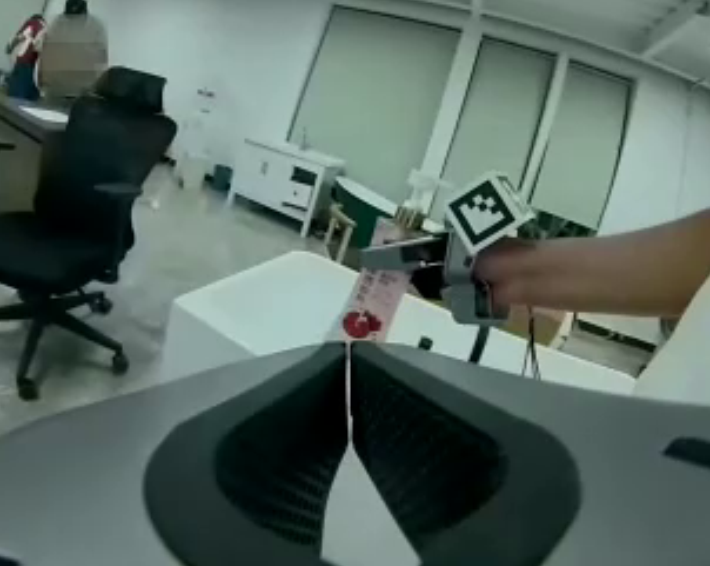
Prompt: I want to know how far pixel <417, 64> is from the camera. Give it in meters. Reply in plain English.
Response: It's about 3.17 m away.

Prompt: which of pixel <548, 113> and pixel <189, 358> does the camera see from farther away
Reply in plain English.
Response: Pixel <548, 113> sits farther back.

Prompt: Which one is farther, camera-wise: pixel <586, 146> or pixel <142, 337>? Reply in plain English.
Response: The more distant is pixel <586, 146>.

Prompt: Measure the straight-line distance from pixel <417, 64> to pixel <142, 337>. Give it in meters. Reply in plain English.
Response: My estimate is 3.43 m.

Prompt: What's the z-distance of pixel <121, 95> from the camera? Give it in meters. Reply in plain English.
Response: The camera is 1.20 m from pixel <121, 95>.

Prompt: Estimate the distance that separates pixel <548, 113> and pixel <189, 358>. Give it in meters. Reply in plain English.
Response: Looks like 3.61 m.

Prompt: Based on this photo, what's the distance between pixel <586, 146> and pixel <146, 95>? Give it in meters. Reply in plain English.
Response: Approximately 3.70 m.

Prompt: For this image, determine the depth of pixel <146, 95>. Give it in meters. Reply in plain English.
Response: I'd estimate 1.23 m.

